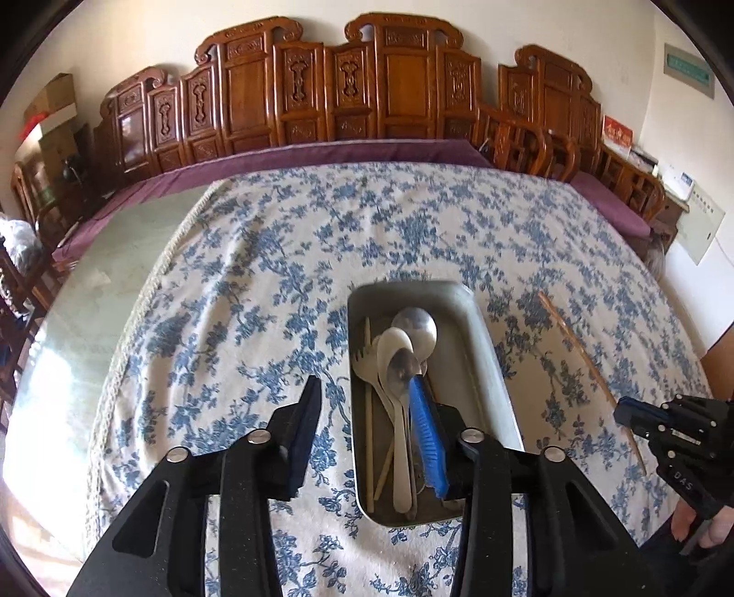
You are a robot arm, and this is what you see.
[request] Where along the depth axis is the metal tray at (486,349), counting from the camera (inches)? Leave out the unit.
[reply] 9.0
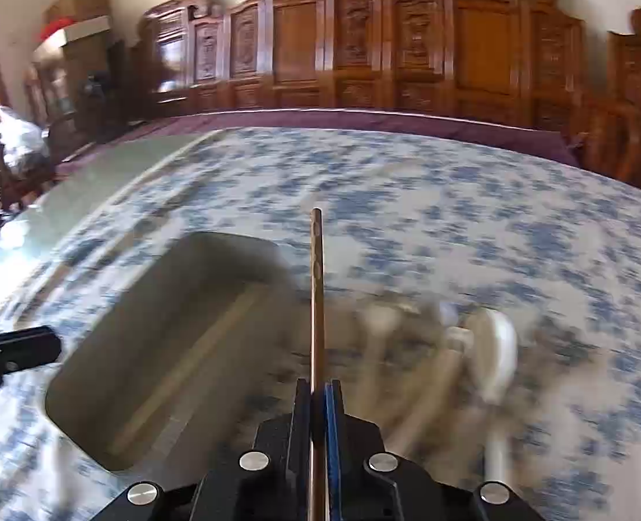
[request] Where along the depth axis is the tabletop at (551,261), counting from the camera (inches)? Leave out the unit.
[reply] 12.7
